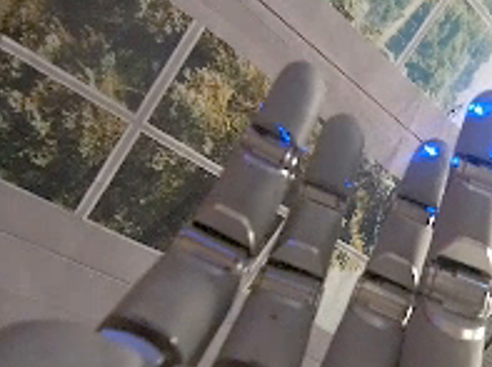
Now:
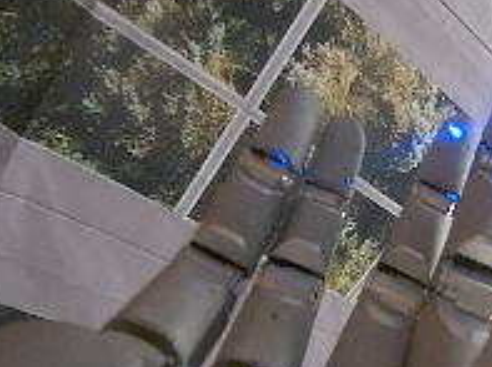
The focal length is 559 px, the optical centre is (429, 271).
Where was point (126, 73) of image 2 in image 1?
[28, 94]
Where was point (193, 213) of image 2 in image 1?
[93, 215]
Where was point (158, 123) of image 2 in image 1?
[58, 136]
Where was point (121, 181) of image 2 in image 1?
[25, 187]
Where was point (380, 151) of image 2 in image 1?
hidden
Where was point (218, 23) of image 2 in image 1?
[109, 53]
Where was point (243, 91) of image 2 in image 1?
[134, 108]
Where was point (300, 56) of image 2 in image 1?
[182, 78]
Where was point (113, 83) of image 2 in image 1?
[17, 103]
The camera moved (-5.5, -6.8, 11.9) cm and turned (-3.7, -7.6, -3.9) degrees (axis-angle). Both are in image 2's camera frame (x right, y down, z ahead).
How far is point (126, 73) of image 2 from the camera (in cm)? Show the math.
In image 1: (28, 94)
Lens distortion: small, but non-square pixels can throw off triangulation
Estimated depth ≈ 43.6 cm
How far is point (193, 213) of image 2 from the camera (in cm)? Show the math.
In image 1: (93, 215)
Lens distortion: small
With the camera's turn undone = (93, 215) rotated by (3.7, 7.6, 3.9) degrees = (190, 164)
Parallax in y = 164 - 213 = -49 px
Pixels from centre = 164 - 271 = -107 px
Depth = (focal length × move down - pixels from centre × move ahead) / parallax = (559 × (-6.8) - (-107) × 11.9) / (-49) = (-3801.2 - (-1273.3)) / (-49) = -2527.9 / (-49) = 51.6 cm
